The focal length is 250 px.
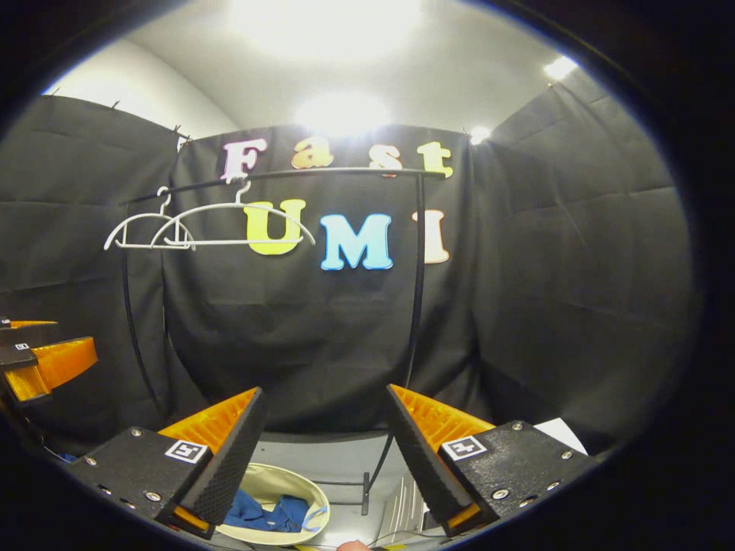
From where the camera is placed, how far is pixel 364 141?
1.17 meters

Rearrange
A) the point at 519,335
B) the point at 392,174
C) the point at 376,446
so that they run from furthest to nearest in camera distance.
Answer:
the point at 376,446 → the point at 519,335 → the point at 392,174

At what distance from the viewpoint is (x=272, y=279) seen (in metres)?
1.09

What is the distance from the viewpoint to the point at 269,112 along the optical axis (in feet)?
6.91

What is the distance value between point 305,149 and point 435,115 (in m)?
1.78

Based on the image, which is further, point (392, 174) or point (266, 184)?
point (266, 184)

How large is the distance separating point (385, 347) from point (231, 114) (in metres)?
3.17

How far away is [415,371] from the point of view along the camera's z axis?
44.73 inches

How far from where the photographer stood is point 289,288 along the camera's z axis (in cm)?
109.3

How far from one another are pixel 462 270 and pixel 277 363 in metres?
1.04

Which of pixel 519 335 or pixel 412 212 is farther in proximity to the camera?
pixel 412 212

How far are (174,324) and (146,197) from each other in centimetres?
85.8

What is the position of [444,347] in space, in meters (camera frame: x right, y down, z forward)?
(0.400, 0.404, 1.146)

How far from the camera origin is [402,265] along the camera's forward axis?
1171 millimetres

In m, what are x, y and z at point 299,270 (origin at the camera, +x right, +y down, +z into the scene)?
(-0.315, -0.027, 1.111)

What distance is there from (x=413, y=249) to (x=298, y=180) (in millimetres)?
702

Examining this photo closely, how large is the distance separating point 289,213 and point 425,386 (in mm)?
1205

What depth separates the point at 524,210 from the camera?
0.77 metres

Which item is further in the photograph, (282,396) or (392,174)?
(282,396)

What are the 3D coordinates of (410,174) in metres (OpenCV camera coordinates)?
(0.099, -0.238, 0.472)

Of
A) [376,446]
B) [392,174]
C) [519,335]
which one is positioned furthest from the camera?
[376,446]

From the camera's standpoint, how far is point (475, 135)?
114.4 cm

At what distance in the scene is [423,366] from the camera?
1.14m
